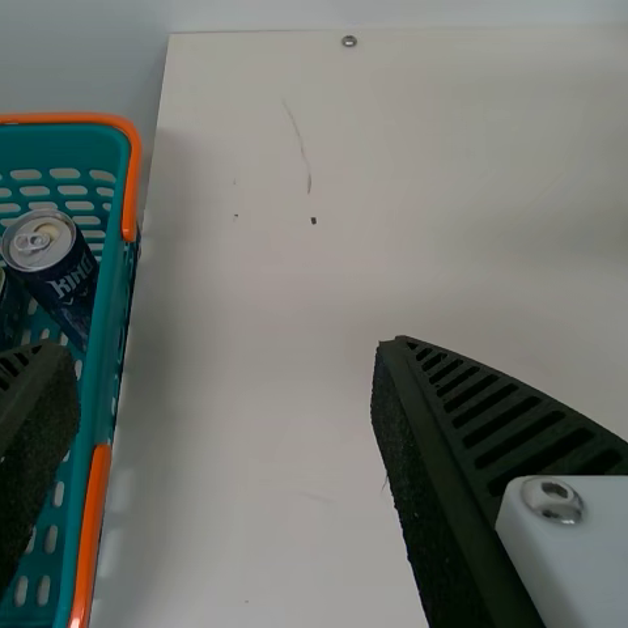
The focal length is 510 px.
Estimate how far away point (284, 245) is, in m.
0.37
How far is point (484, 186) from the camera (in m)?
0.39
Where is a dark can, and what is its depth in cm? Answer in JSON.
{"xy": [45, 249], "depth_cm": 36.4}
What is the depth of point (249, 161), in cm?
41.1
